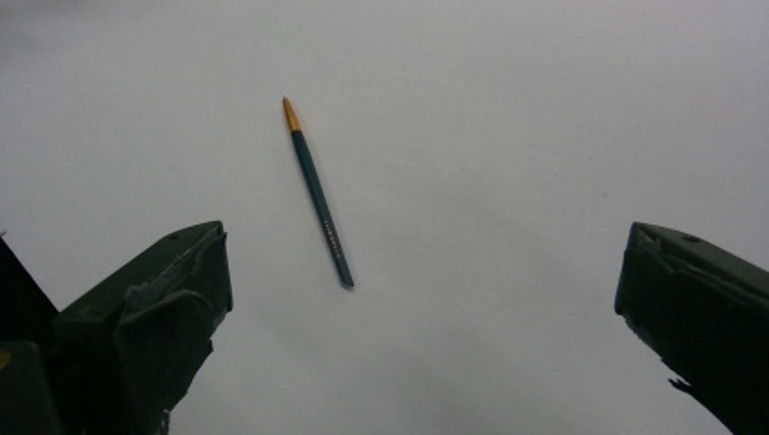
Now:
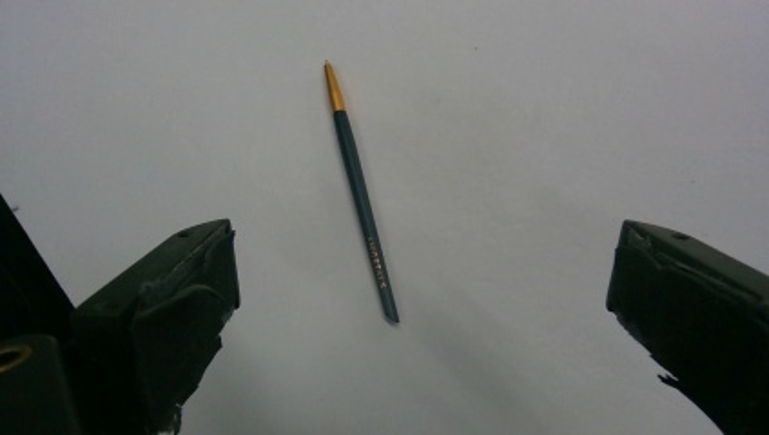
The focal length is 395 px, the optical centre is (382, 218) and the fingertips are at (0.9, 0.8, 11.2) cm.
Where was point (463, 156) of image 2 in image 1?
[403, 157]
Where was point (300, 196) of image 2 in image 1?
[263, 198]
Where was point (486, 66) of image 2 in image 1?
[419, 91]
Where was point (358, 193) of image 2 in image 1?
[314, 189]
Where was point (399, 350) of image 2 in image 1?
[355, 309]
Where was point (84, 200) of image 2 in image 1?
[69, 220]
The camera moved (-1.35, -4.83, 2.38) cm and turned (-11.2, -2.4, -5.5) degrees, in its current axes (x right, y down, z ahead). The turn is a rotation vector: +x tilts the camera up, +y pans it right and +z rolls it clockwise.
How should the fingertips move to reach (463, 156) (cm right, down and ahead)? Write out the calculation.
Same point in image 1: (403, 157)
Lens distortion: small
Corrected for the turn = (403, 157) rotated by (11.2, 2.4, 5.5) degrees = (431, 77)
Disparity in y = 77 - 156 = -79 px
Pixels from centre = 77 - 218 = -141 px
Depth = (focal length * move down - pixels from centre * move ahead) / disparity = (395 * (-4.83) - (-141) * 2.38) / (-79) = (-1907.85 - (-335.58)) / (-79) = -1572.27 / (-79) = 19.9 cm
Right of the camera = (x - centre x) * depth / focal length = (463 - 382) * 19.9 / 395 = 4.1 cm
Down from the camera = (y - centre y) * depth / focal length = (156 - 218) * 19.9 / 395 = -3.1 cm
Offset = (right, down, depth) - fingertips = (4.1, -3.1, 19.9) - (0.9, 0.8, 11.2) = (3.2, -3.9, 8.7) cm
Between the fingers? no
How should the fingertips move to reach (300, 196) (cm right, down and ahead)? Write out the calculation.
Same point in image 1: (263, 198)
Lens distortion: small
Corrected for the turn = (263, 198) rotated by (11.2, 2.4, 5.5) degrees = (284, 109)
Disparity in y = 109 - 196 = -87 px
Pixels from centre = 109 - 218 = -109 px
Depth = (focal length * move down - pixels from centre * move ahead) / disparity = (395 * (-4.83) - (-109) * 2.38) / (-87) = (-1907.85 - (-259.42)) / (-87) = -1648.43 / (-87) = 18.9 cm
Right of the camera = (x - centre x) * depth / focal length = (300 - 382) * 18.9 / 395 = -3.9 cm
Down from the camera = (y - centre y) * depth / focal length = (196 - 218) * 18.9 / 395 = -1.1 cm
Offset = (right, down, depth) - fingertips = (-3.9, -1.1, 18.9) - (0.9, 0.8, 11.2) = (-4.8, -1.9, 7.7) cm
Between the fingers? no
